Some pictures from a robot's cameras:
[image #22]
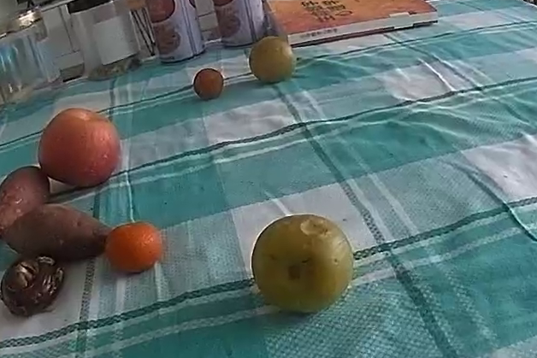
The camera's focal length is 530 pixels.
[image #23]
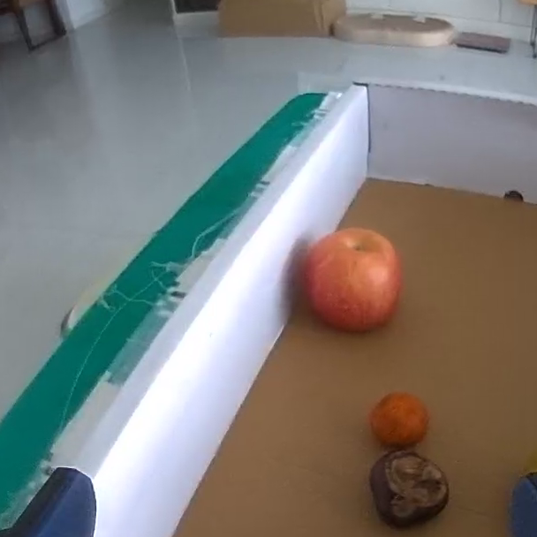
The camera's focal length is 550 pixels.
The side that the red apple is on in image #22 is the left.
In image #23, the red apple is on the right.
